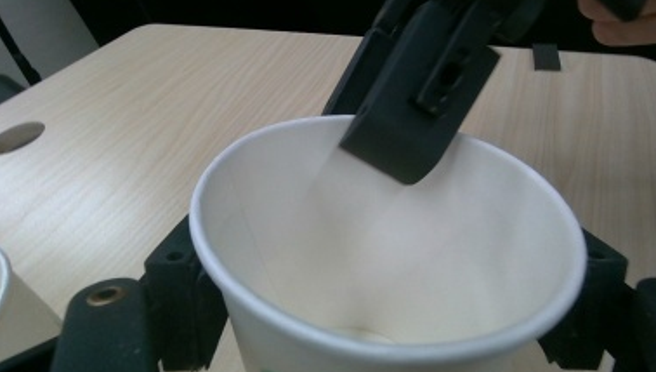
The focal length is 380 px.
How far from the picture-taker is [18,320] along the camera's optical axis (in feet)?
0.400

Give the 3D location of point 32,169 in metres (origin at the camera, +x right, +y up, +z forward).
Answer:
(-0.242, 0.013, 0.305)

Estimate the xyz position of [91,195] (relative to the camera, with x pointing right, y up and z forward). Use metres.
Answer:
(-0.173, -0.007, 0.272)

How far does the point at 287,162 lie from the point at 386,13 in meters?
0.081

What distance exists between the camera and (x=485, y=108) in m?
0.290

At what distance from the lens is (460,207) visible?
89mm

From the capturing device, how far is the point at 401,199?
94mm

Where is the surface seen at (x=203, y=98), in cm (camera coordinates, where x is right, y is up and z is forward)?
(-11.7, 8.3, 35.4)

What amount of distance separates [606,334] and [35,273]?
0.279 metres

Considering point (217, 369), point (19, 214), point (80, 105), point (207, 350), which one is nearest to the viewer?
point (207, 350)

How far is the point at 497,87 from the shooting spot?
0.309m

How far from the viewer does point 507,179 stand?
8.1cm

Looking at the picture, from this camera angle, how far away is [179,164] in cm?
28.6

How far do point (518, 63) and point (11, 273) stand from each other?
372 mm

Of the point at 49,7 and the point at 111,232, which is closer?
the point at 111,232

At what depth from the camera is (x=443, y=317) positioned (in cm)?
9.6

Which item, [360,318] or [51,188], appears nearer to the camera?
[360,318]

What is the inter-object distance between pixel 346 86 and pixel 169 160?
208 mm

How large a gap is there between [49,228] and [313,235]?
24.3cm

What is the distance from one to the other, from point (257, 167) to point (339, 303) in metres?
0.051

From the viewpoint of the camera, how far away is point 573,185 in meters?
0.226

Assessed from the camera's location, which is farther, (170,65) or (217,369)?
(170,65)

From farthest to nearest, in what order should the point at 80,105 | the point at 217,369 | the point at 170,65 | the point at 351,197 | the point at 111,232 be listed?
the point at 170,65
the point at 80,105
the point at 111,232
the point at 217,369
the point at 351,197
